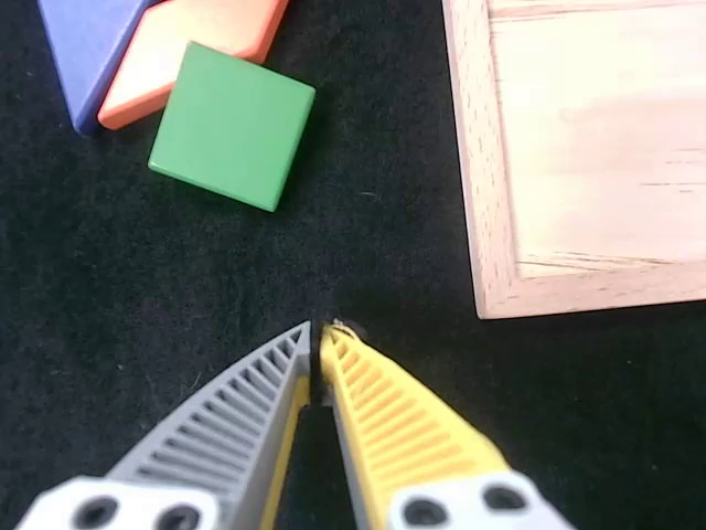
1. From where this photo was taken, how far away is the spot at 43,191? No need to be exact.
6 inches
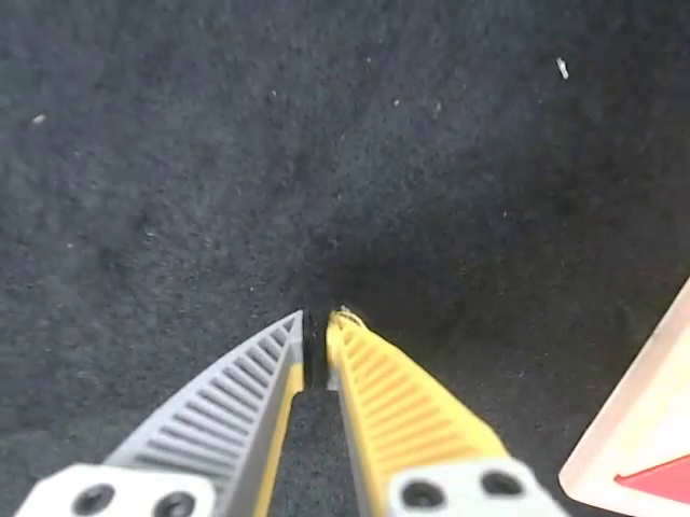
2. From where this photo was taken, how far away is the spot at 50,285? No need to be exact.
5 inches
